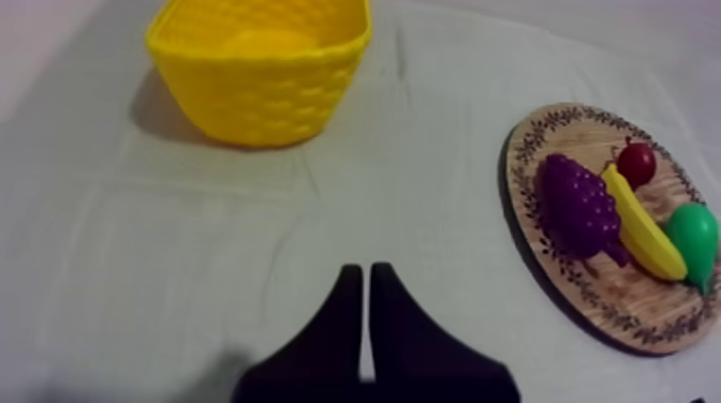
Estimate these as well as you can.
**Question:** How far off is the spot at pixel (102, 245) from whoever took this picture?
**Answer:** 11.7 in from the camera.

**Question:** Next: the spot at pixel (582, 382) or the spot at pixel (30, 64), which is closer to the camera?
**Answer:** The spot at pixel (582, 382) sits closer.

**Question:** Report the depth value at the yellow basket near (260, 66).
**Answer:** 11.4 in, roughly.

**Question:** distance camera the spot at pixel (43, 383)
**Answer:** Roughly 8.7 in.

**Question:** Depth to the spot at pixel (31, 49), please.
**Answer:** Somewhere near 17.6 in.

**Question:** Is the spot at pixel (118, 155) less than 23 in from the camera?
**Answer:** yes

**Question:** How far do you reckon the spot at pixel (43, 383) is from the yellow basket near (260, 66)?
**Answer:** That's roughly 11.6 in.

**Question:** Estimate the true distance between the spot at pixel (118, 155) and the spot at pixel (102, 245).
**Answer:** ~4.1 in

